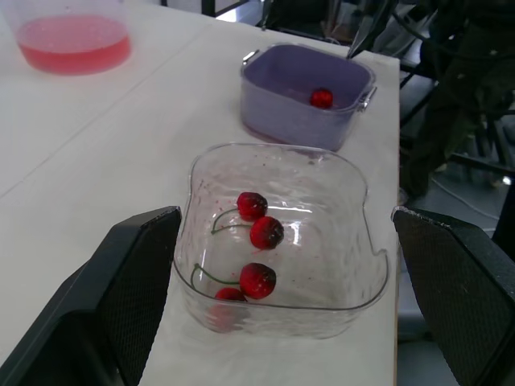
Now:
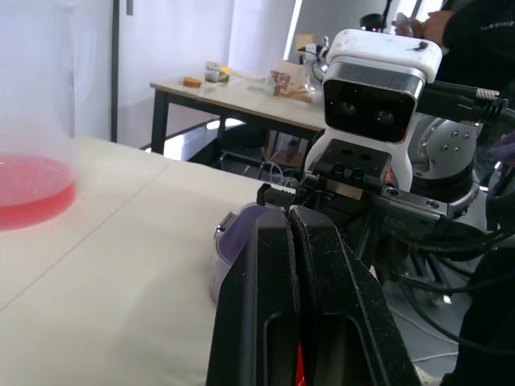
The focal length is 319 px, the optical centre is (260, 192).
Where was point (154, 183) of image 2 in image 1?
[199, 39]
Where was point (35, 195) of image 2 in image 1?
[98, 43]
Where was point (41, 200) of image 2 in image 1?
[104, 48]
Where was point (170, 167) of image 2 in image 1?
[212, 25]
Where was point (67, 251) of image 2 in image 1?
[130, 89]
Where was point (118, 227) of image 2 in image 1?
[168, 73]
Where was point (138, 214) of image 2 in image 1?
[184, 63]
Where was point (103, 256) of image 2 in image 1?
[157, 93]
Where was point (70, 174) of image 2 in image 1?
[124, 26]
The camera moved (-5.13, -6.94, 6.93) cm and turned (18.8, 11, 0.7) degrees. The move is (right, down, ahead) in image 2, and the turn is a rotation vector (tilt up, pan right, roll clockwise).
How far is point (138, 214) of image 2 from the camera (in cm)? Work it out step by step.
Match in image 1: (184, 63)
Lens distortion: small
Without the rotation = (184, 63) rotated by (-18.8, -11, -0.7) degrees = (122, 171)
Parallax in y = 171 − 214 = -43 px
Pixels from centre = 171 − 192 = -21 px
Depth = (focal length × move down − pixels from centre × move ahead) / parallax = (319 × (-6.94) − (-21) × 6.93) / (-43) = (-2213.86 − (-145.53)) / (-43) = -2068.33 / (-43) = 48.1 cm
